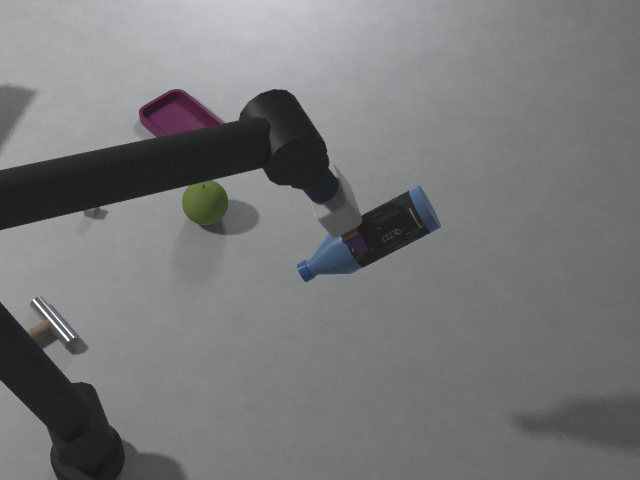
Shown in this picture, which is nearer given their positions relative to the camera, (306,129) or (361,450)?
(306,129)

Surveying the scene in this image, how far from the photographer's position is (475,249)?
1.870 m

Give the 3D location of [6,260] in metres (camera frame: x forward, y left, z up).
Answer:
(1.828, 0.559, -0.037)

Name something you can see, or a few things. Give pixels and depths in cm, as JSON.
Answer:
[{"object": "hammer", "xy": [51, 325], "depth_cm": 171.6}]

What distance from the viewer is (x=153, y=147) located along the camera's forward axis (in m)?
1.185

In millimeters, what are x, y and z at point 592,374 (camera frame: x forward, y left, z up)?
(1709, -454, -224)

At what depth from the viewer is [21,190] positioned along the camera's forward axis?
1.101 meters

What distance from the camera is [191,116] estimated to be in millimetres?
2063

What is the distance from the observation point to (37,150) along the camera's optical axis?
6.556 ft

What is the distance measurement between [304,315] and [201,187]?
0.989 feet

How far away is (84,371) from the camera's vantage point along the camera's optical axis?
1.689 meters

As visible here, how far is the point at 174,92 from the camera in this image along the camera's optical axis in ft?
6.838

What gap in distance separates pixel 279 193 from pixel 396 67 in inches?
17.03

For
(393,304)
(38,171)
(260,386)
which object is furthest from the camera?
(393,304)

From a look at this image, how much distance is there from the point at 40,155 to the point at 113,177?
0.898m

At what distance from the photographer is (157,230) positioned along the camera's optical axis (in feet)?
6.168

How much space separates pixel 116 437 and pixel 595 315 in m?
0.837

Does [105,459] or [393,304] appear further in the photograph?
[393,304]
